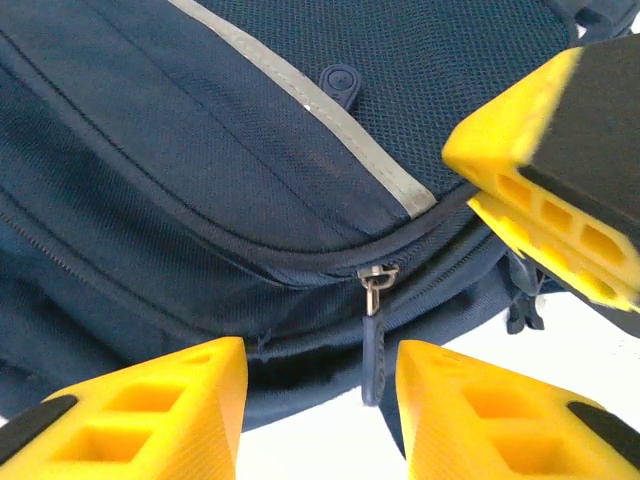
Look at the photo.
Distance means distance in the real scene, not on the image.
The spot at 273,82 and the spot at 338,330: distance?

8.9 centimetres.

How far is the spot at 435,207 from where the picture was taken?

11.3 centimetres.

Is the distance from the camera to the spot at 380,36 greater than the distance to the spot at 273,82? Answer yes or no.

Yes.

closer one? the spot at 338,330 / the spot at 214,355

The spot at 214,355.

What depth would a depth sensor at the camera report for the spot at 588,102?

8.4 centimetres.

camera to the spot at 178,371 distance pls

7.3 centimetres.

